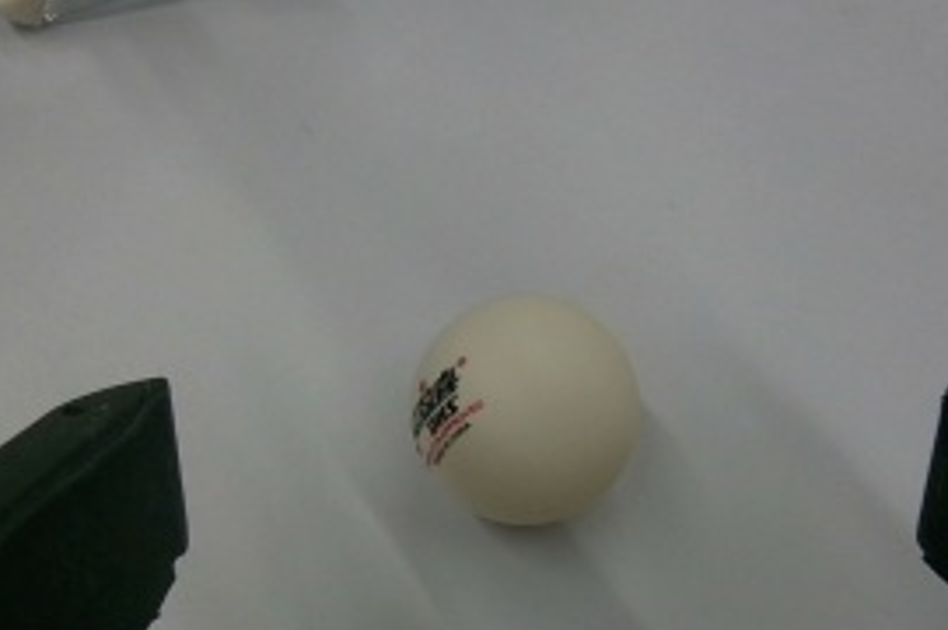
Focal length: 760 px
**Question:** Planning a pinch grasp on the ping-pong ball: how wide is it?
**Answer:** 3.7 centimeters

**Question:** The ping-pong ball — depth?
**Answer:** 11.6 centimeters

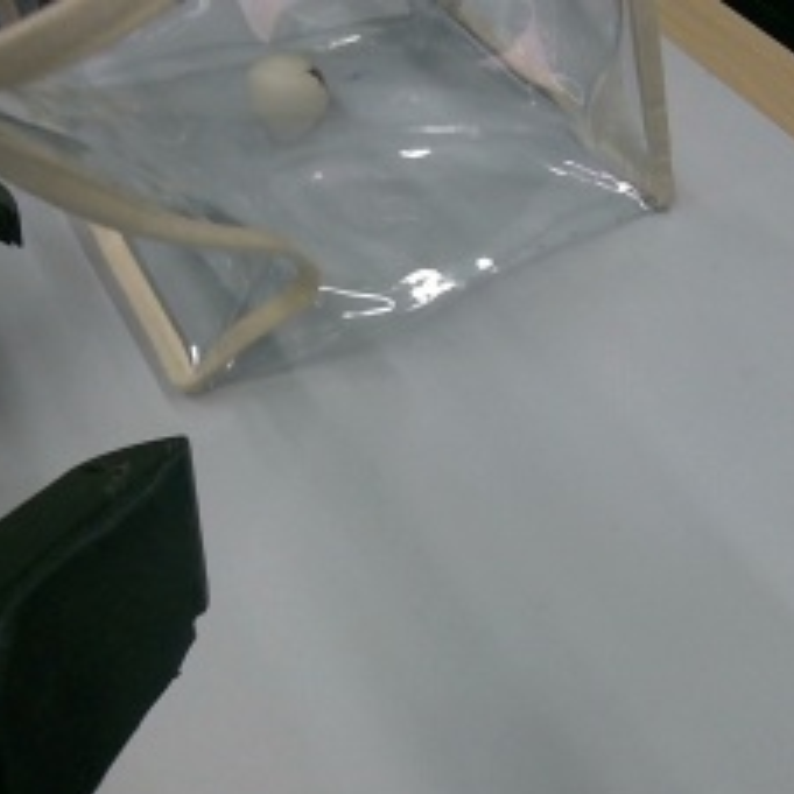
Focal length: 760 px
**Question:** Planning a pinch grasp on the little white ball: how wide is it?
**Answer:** 4.1 centimeters

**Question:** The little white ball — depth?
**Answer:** 40.3 centimeters

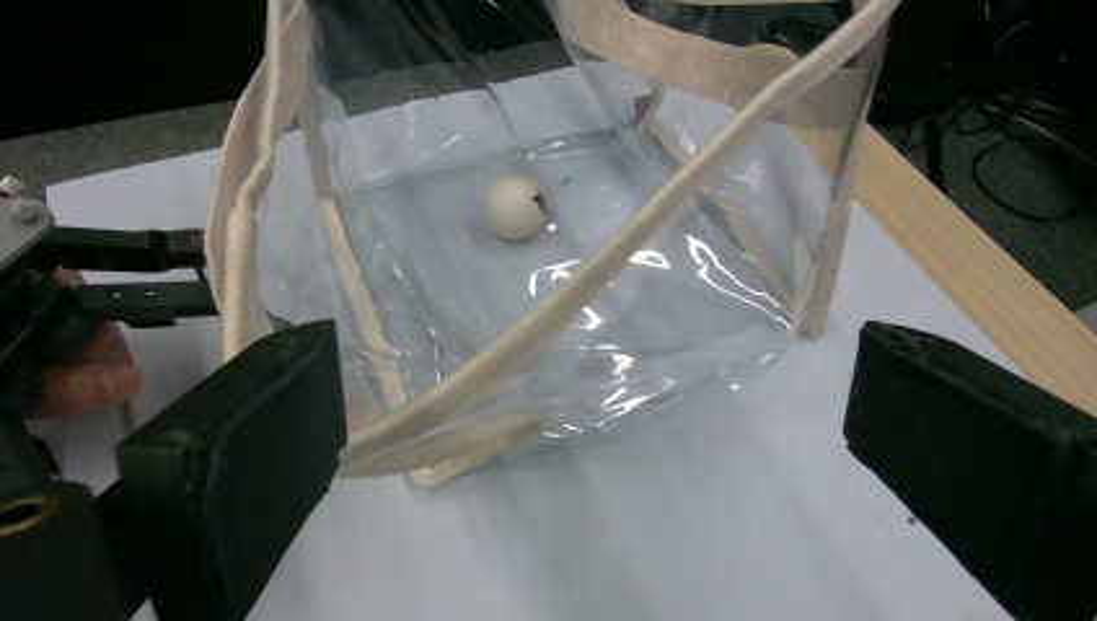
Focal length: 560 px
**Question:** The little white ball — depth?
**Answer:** 36.4 centimeters

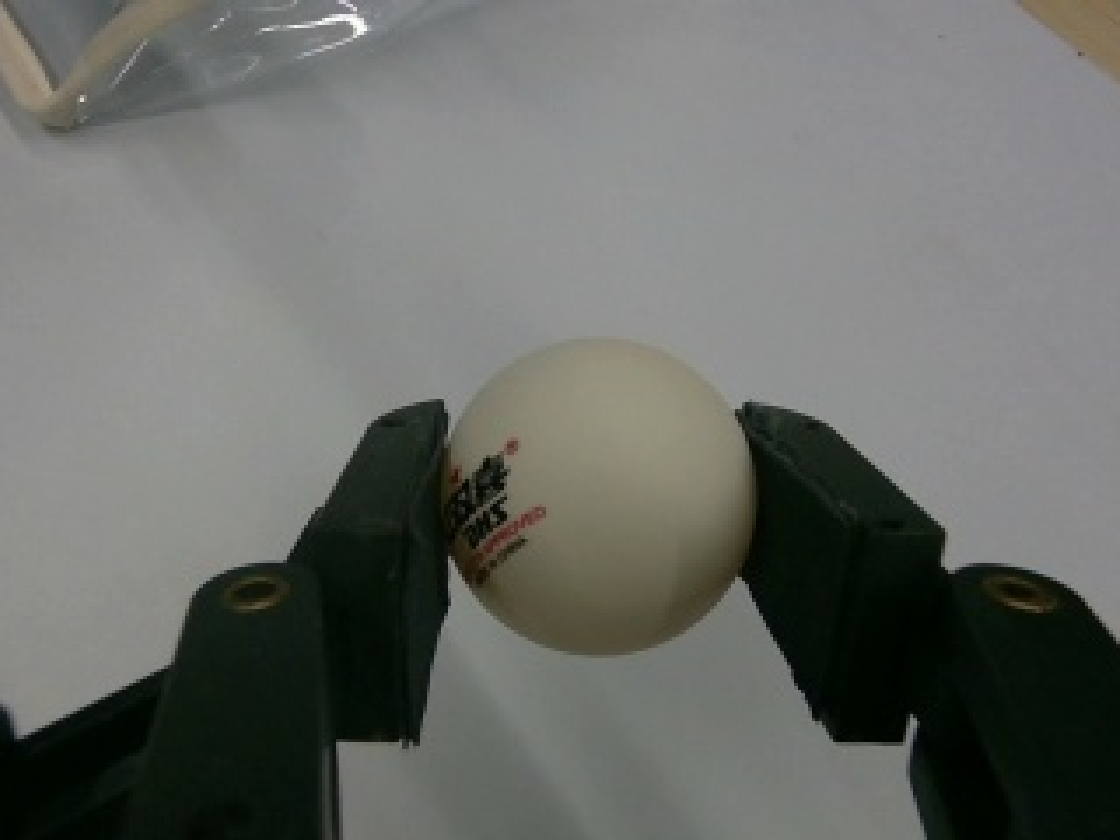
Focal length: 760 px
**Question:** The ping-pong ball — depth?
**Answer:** 7.4 centimeters

